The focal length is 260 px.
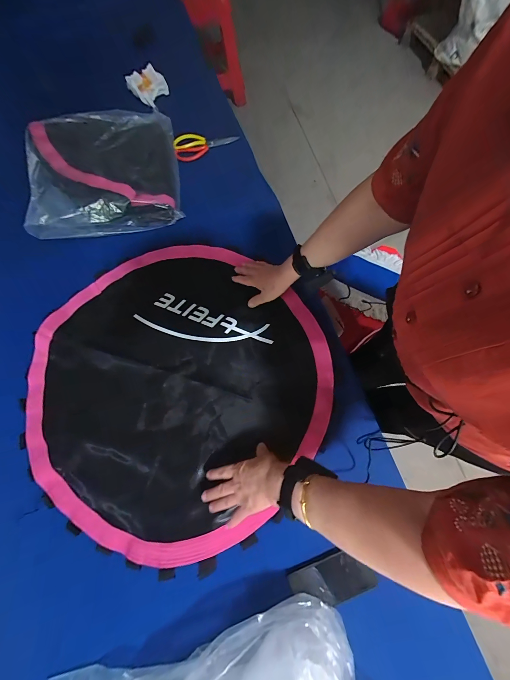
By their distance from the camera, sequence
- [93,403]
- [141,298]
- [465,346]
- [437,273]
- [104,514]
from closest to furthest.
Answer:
[465,346] → [437,273] → [104,514] → [93,403] → [141,298]

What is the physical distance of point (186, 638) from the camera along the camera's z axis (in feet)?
1.587

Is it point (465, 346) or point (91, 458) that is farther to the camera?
point (91, 458)

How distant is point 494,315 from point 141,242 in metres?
0.813

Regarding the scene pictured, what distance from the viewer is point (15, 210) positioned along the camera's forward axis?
993 mm

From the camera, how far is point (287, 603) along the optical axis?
1.504 ft

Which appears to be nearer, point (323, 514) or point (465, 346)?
point (465, 346)

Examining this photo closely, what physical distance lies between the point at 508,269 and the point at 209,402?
0.545 m

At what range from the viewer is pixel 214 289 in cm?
69.8

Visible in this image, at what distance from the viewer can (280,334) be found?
0.657m

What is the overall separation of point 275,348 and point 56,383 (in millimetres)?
522

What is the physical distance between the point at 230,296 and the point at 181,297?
0.431 ft

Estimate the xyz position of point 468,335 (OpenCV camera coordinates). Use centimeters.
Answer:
(16.8, -0.4, 20.5)

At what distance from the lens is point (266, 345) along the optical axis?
2.120 feet

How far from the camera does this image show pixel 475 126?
215 millimetres

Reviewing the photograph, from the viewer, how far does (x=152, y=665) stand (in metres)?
0.463

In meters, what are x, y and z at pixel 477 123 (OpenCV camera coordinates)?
(0.181, -0.177, 0.213)

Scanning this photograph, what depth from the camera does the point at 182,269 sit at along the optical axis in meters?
0.716

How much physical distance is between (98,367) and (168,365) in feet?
0.529

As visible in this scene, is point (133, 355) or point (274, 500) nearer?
point (274, 500)

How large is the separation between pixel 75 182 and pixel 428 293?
86.0cm

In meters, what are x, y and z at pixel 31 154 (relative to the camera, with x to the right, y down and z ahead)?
(-0.610, -0.506, 0.713)

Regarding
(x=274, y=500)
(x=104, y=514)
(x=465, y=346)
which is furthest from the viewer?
(x=104, y=514)
